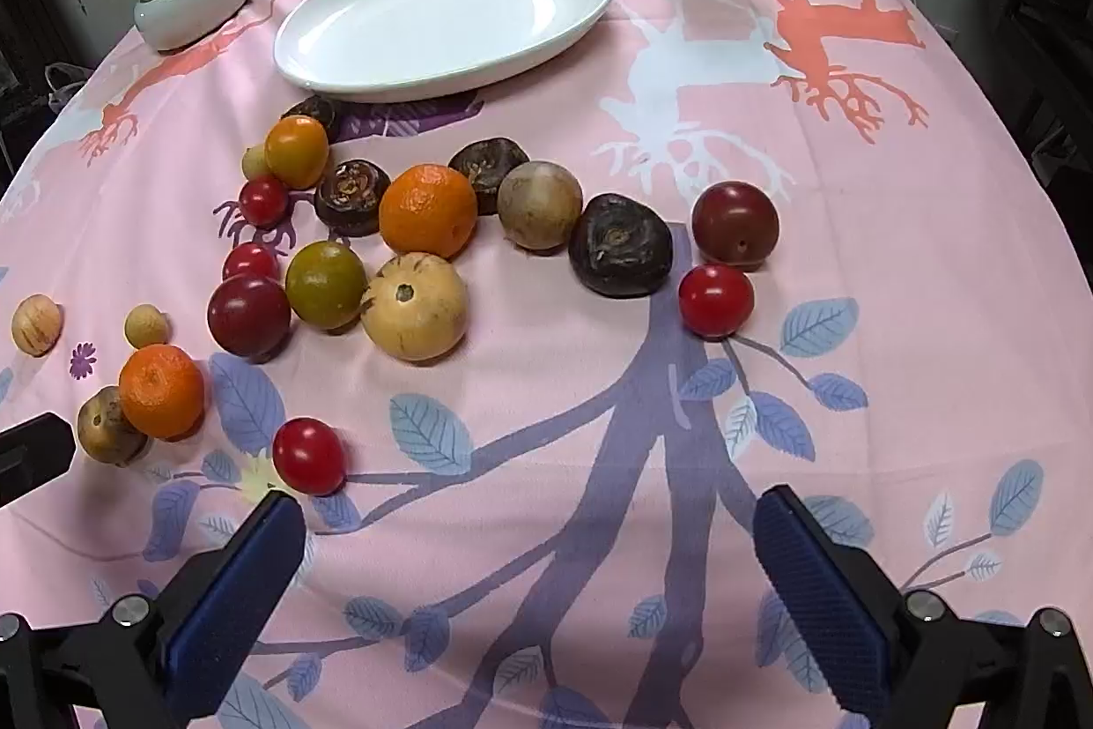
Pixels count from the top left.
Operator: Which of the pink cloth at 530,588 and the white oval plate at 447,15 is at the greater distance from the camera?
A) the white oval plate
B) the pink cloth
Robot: A
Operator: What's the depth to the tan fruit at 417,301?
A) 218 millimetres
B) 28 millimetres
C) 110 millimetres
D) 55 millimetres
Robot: A
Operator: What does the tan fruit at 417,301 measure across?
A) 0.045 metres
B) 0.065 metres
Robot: A
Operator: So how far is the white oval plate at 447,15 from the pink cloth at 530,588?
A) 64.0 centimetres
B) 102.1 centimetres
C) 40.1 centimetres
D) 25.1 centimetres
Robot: C
